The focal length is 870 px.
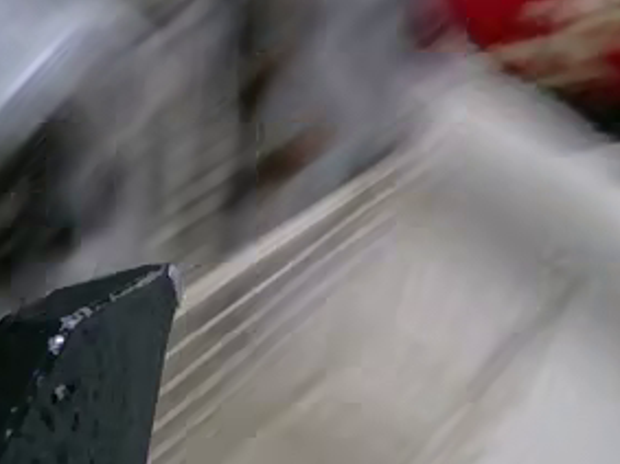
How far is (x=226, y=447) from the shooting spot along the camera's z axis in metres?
0.368

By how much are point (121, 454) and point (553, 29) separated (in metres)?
0.866

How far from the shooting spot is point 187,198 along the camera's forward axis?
27.7 cm

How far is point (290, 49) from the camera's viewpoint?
0.259 meters

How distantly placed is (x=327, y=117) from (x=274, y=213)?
36mm

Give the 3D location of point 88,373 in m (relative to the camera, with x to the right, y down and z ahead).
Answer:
(-0.019, 0.012, 0.077)

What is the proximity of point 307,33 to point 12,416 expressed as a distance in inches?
8.15

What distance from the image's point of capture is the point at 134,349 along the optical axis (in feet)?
0.296

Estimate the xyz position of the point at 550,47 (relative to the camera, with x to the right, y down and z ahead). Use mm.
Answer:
(252, -194, 875)

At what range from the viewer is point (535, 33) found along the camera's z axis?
2.890 ft

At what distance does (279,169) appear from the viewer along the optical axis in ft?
0.883

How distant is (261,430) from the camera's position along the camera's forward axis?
379 mm

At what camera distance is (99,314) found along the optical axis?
81 millimetres

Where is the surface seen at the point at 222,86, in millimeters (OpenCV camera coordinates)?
(-26, -45, 266)

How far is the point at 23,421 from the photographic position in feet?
0.218
